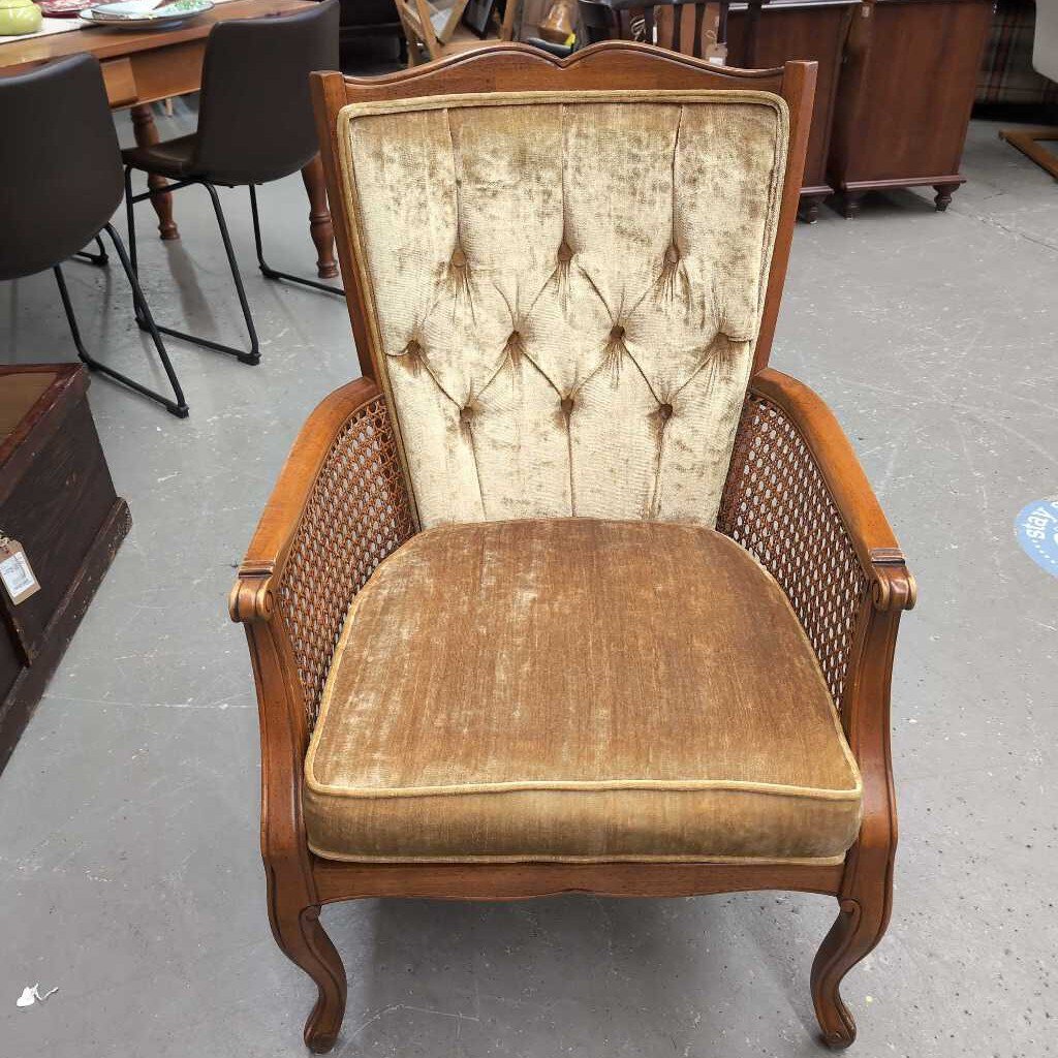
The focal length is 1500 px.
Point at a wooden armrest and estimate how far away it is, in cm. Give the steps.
Position in the image: (324, 531)
Opposite edges: (265, 703), (372, 382)
Size in pixels = √((372 - 265)² + (703 - 382)²) = 338 px
Real size ≈ 35.6 cm
Distance = focal length × real size / size in pixels = 1500 × 35.6 / 338 = 158.0 cm
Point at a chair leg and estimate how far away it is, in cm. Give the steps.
Position in the image: (230, 262)
Opposite edges: (129, 169), (248, 362)
Size in pixels = √((248 - 129)² + (362 - 169)²) = 227 px
Real size ≈ 44.3 cm
Distance = focal length × real size / size in pixels = 1500 × 44.3 / 227 = 292.7 cm
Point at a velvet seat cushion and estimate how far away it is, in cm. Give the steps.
Position in the image: (578, 705)
Opposite edges: (323, 696), (836, 713)
Size in pixels = √((836 - 323)² + (713 - 696)²) = 513 px
Real size ≈ 49.7 cm
Distance = focal length × real size / size in pixels = 1500 × 49.7 / 513 = 145.3 cm
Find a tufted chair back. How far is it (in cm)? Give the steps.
Position in the image: (565, 291)
Opposite edges: (561, 516), (603, 45)
Size in pixels = √((603 - 561)² + (516 - 45)²) = 473 px
Real size ≈ 52.6 cm
Distance = focal length × real size / size in pixels = 1500 × 52.6 / 473 = 166.8 cm
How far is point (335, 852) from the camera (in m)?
1.415
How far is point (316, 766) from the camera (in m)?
1.414
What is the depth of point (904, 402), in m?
2.670
